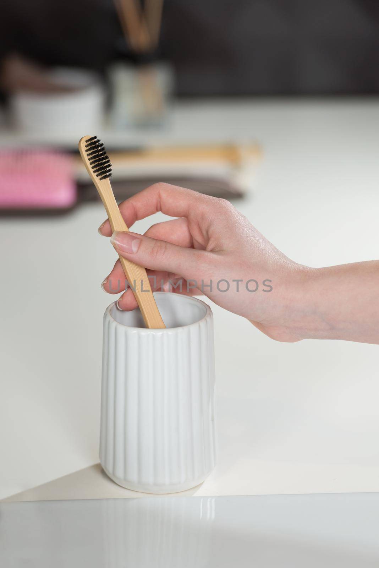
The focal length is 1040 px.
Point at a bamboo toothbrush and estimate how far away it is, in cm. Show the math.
Pixel: (116, 221)
Opposite edges: (87, 136), (155, 328)
Size in the image = √((155 − 87)² + (328 − 136)²) = 204 px
True size ≈ 12.7 cm
Depth = focal length × true size / size in the image = 1040 × 12.7 / 204 = 64.7 cm
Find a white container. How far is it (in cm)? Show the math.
Pixel: (159, 396)
Opposite edges: (154, 491), (163, 292)
Size in the image = √((163 − 154)² + (491 − 292)²) = 199 px
True size ≈ 11.8 cm
Depth = focal length × true size / size in the image = 1040 × 11.8 / 199 = 61.7 cm
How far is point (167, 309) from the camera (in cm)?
66.2
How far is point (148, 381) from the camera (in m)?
0.60
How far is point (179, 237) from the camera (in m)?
0.77
